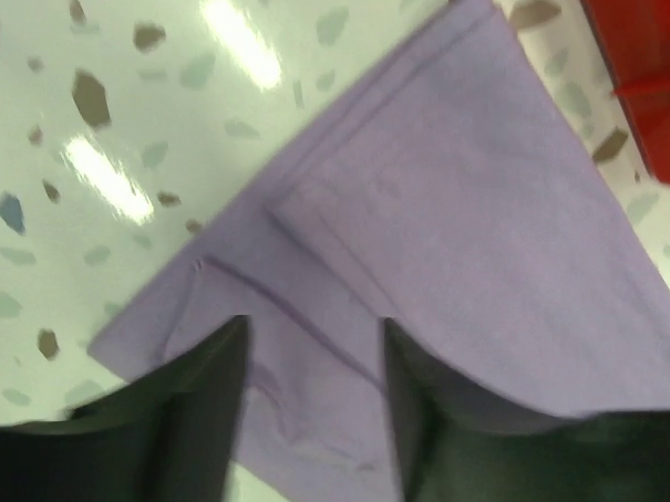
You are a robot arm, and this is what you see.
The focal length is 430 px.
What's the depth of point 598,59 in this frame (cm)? Around 19.6 cm
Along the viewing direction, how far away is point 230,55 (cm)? Around 17.3 cm
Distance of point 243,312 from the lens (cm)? Around 19.7 cm
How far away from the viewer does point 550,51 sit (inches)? Around 7.6 in
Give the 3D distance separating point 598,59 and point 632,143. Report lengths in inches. Around 1.8 in
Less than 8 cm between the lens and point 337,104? No
